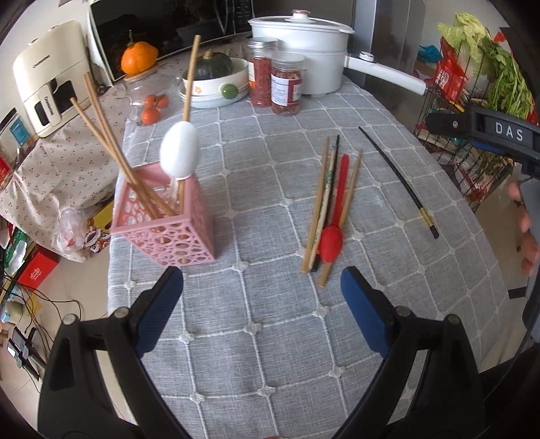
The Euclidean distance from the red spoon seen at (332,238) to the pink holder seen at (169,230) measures 6.4 in.
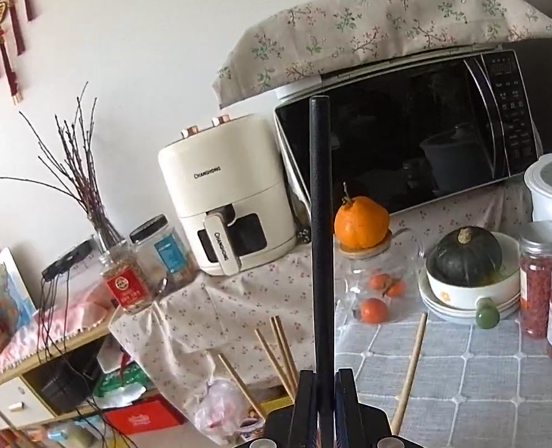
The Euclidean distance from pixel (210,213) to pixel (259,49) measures 11.9 in.
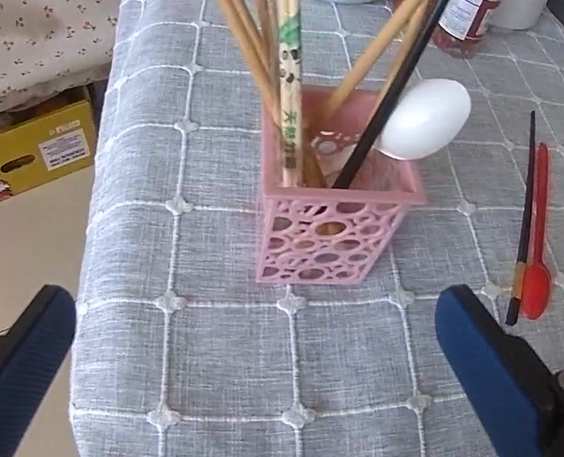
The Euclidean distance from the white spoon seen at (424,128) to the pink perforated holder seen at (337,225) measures 2.5 in.
